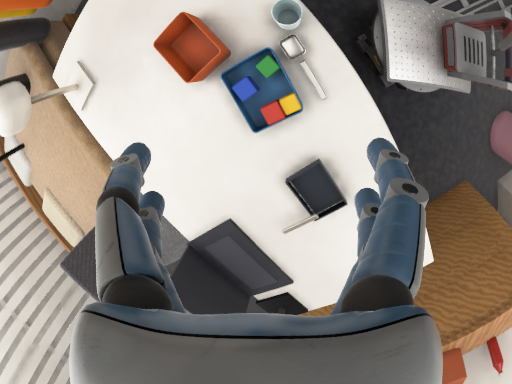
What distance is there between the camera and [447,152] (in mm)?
1070

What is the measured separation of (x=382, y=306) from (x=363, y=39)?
4.063 feet

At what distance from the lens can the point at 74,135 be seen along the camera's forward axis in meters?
0.803

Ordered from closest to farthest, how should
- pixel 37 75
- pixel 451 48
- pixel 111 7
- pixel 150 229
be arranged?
1. pixel 150 229
2. pixel 111 7
3. pixel 451 48
4. pixel 37 75

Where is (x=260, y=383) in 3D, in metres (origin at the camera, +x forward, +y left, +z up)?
(0.022, -0.001, -0.026)

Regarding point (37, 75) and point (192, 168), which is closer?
point (192, 168)

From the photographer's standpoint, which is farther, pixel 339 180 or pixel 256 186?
pixel 256 186

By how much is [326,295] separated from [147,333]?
88.6 cm

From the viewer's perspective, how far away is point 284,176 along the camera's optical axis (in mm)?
552

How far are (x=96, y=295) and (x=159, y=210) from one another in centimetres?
119.5

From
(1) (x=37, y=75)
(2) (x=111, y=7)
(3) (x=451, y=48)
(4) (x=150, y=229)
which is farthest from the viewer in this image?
(1) (x=37, y=75)

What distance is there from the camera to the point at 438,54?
24.34 inches

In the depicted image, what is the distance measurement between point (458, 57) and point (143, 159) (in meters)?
1.105

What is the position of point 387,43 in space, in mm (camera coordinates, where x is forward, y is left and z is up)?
(671, -548, 619)

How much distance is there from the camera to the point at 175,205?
66.9 centimetres

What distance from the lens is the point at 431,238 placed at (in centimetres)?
107.8

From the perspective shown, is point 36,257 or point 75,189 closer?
point 75,189

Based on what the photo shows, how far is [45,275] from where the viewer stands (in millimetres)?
1160

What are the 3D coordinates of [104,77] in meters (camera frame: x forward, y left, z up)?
(0.483, 0.439, 0.332)

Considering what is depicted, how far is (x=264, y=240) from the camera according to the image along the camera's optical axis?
0.675 metres

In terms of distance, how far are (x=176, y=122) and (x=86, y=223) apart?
1.135m

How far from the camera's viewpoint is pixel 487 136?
91.6 centimetres

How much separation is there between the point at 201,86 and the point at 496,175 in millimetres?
2096
